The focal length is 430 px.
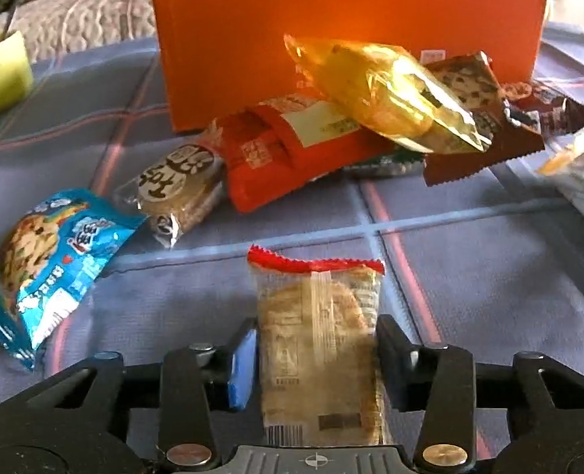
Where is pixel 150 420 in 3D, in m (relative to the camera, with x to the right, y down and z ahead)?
(-0.051, 0.065, 0.138)

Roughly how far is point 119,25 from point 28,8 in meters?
0.408

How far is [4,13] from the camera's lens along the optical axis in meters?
0.967

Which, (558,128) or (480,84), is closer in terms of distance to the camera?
(480,84)

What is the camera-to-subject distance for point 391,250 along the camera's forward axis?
197 millimetres

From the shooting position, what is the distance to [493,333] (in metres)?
0.160

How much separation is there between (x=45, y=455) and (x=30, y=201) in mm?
236

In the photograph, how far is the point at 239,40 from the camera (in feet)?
0.806

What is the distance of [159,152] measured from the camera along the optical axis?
0.896 feet

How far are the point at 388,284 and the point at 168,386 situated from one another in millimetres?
121

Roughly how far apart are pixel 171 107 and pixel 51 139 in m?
0.119

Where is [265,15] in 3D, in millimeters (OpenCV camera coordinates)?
(-18, -133, 237)

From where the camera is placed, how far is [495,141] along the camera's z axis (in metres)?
0.196

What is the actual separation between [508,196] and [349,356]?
0.505ft

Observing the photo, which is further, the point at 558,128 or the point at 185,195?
the point at 558,128

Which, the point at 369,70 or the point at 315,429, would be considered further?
the point at 369,70

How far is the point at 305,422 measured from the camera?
11.7 cm

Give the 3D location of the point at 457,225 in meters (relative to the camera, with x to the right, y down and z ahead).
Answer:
(0.083, -0.005, 0.206)

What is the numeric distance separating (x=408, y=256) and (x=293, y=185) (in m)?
0.063

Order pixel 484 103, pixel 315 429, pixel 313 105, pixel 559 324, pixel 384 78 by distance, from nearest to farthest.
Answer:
pixel 315 429 < pixel 559 324 < pixel 384 78 < pixel 484 103 < pixel 313 105

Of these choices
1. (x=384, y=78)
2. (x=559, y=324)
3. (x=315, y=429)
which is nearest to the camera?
(x=315, y=429)

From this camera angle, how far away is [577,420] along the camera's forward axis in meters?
0.060

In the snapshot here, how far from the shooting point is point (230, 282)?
7.44 inches
